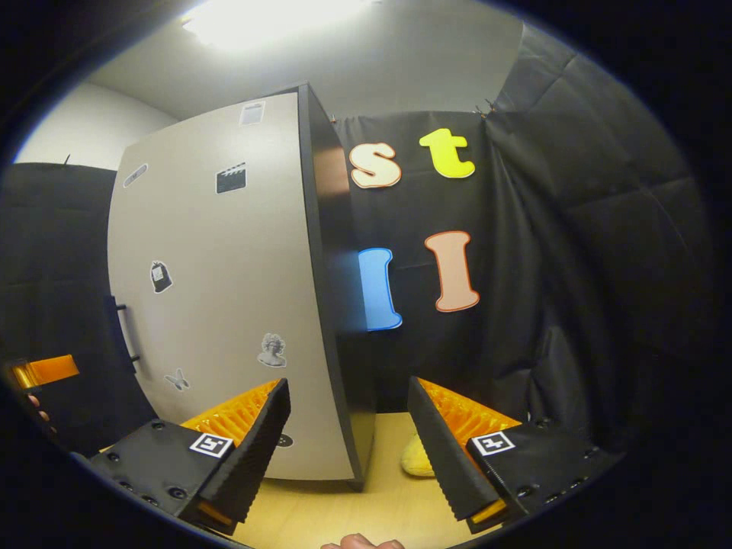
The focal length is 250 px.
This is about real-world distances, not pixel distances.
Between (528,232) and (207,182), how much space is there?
0.89 meters

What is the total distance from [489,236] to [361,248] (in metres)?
0.47

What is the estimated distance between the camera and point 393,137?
80.6 centimetres

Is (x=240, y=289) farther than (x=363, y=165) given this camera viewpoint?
No

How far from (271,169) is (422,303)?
662 millimetres

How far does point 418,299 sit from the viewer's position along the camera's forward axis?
0.79 metres

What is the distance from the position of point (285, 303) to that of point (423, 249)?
613 mm

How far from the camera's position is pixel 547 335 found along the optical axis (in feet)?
2.15

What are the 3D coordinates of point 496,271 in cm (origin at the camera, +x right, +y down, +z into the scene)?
(46.9, -1.3, 78.9)

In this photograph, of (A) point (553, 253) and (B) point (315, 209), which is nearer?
(B) point (315, 209)

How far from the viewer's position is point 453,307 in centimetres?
79.9

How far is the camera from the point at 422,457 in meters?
0.38

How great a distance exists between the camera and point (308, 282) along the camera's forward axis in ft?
0.87

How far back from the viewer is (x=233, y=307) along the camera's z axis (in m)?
0.27

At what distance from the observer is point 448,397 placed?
0.11 m

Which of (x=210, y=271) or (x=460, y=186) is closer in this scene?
(x=210, y=271)

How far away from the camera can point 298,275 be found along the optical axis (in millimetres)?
265

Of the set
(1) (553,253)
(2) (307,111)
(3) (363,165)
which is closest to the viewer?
(2) (307,111)

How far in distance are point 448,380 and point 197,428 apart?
0.92 metres

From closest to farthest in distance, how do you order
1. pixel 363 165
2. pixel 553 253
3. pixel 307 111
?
pixel 307 111 < pixel 553 253 < pixel 363 165

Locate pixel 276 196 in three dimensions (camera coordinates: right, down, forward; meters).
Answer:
(-0.104, -0.106, 0.262)

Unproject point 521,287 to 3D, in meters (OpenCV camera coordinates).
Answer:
(0.545, 0.046, 0.730)

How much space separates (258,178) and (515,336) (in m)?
0.91
